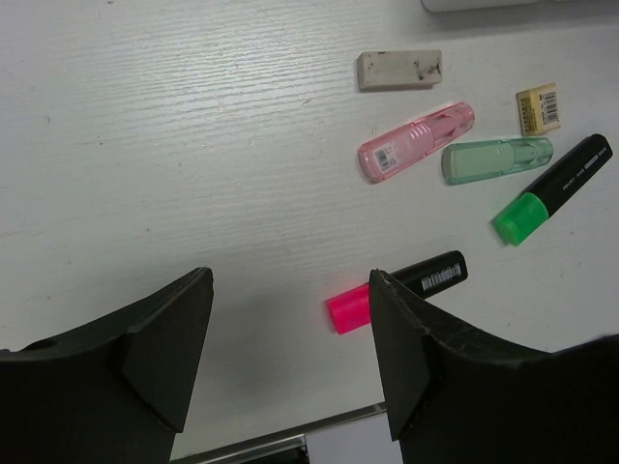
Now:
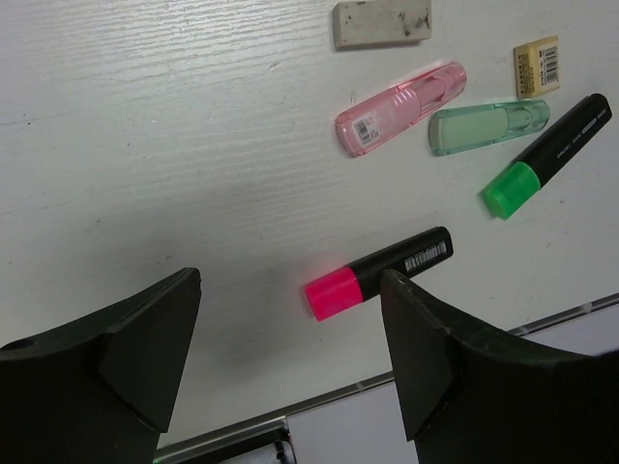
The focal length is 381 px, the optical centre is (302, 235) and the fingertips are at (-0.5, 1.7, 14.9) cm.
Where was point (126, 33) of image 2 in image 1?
[186, 73]
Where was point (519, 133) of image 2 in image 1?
[526, 167]
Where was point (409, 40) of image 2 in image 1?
[423, 83]
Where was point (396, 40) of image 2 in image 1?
[411, 83]
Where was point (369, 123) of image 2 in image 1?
[388, 152]
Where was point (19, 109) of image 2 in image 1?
[95, 132]
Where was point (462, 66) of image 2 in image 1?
[470, 106]
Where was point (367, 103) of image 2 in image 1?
[386, 136]
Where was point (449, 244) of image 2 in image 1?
[463, 267]
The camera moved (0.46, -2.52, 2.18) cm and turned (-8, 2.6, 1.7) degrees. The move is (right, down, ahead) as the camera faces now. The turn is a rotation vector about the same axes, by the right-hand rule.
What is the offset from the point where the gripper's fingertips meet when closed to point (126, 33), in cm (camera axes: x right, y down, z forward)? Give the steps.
In image 1: (186, 73)
Lens distortion: small
With the camera's turn undone = (186, 73) rotated by (8, -2.6, -1.7) degrees = (151, 7)
Shift in y = 7 - 33 = -26 px
Pixels from centre = 7 - 235 = -228 px
Depth = (focal length × move down - pixels from centre × move ahead) / shift = (381 × (-2.52) - (-228) × 2.18) / (-26) = (-960.12 - (-497.04)) / (-26) = -463.08 / (-26) = 17.8 cm
Right of the camera ≈ -8.3 cm
Down from the camera ≈ -9.6 cm
Offset = (right, down, depth) - fingertips = (-8.3, -9.6, 17.8) - (-0.5, 1.7, 14.9) = (-7.8, -11.3, 2.9) cm
Between the fingers? no
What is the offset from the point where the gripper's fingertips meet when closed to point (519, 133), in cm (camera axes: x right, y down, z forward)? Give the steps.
In image 1: (526, 167)
Lens distortion: small
With the camera's turn undone = (526, 167) rotated by (8, -2.6, -1.7) degrees = (508, 106)
Shift in y = 106 - 133 = -27 px
Pixels from centre = 106 - 235 = -129 px
Depth = (focal length × move down - pixels from centre × move ahead) / shift = (381 × (-2.52) - (-129) × 2.18) / (-27) = (-960.12 - (-281.22)) / (-27) = -678.9 / (-27) = 25.1 cm
Right of the camera ≈ 14.5 cm
Down from the camera ≈ -6.8 cm
Offset = (right, down, depth) - fingertips = (14.5, -6.8, 25.1) - (-0.5, 1.7, 14.9) = (15.0, -8.5, 10.2) cm
Between the fingers? no
